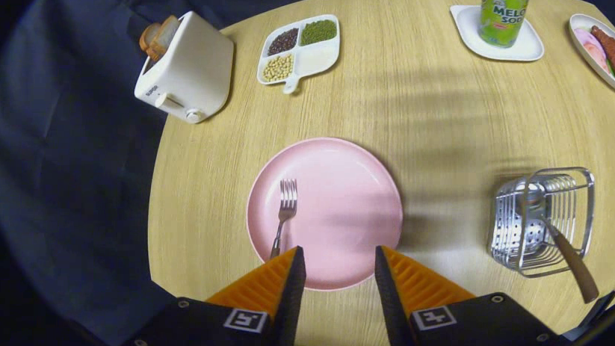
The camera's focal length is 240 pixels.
What distance separates the metal fork at <284, 210> from the camera?
=> Depth: 33 cm.
What is the distance between the camera and the green soda bottle at <505, 2>?
=> 14 cm or so.
Can you tell how far the white toaster at <187, 69> is from the camera?
=> Estimated at 34 cm.
The spot at pixel <443, 242> or the pink plate at <340, 203>, farther from camera?
=> I'd go with the pink plate at <340, 203>.
How far is the spot at pixel <396, 327> from where the picture was taken?
=> Approximately 7 cm.
